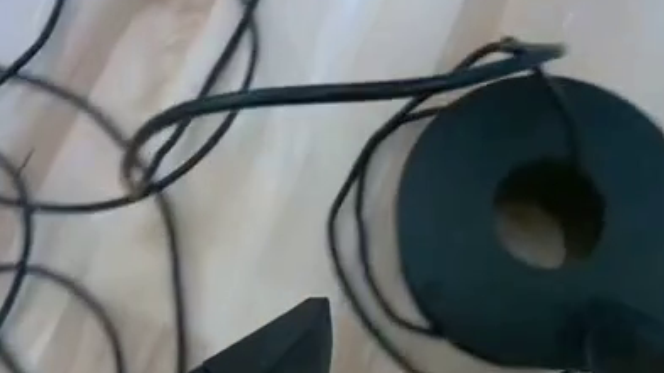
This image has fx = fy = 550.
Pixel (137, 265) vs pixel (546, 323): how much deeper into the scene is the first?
50 mm
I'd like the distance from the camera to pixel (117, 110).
176 mm
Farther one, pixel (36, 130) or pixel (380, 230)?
Pixel (36, 130)
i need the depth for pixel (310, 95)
166 mm
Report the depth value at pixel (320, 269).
152 mm
